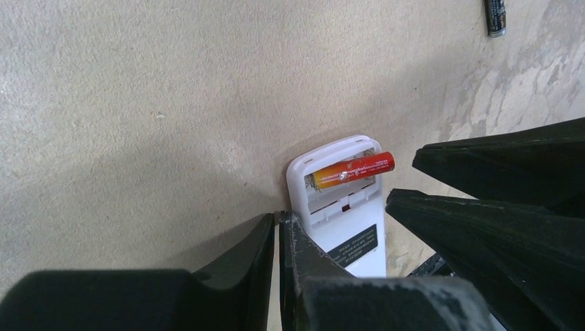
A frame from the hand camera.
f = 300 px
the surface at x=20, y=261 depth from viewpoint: 10.1 cm.
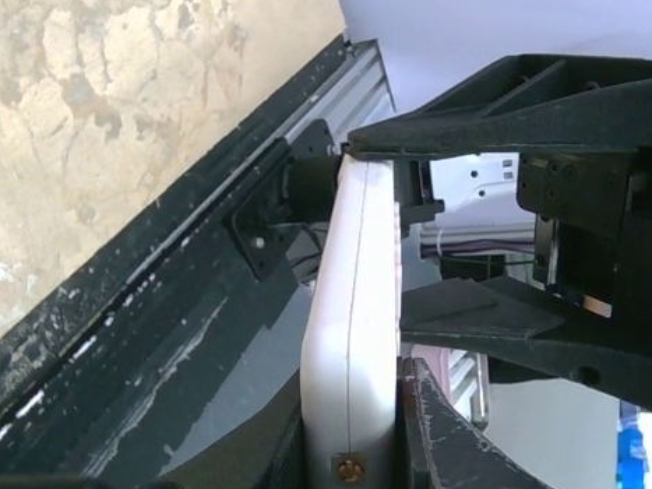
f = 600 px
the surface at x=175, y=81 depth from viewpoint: 47.6 cm.
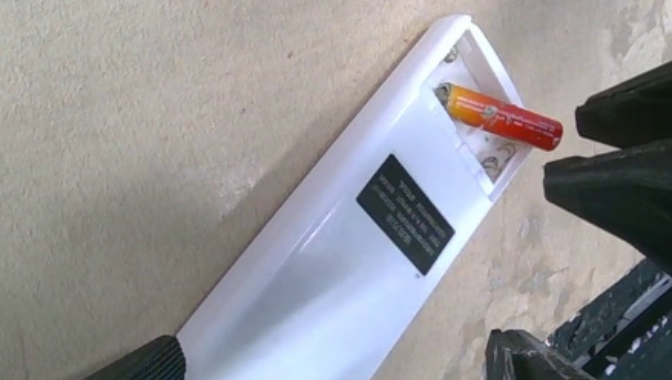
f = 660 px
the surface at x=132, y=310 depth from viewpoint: 16.2 cm.
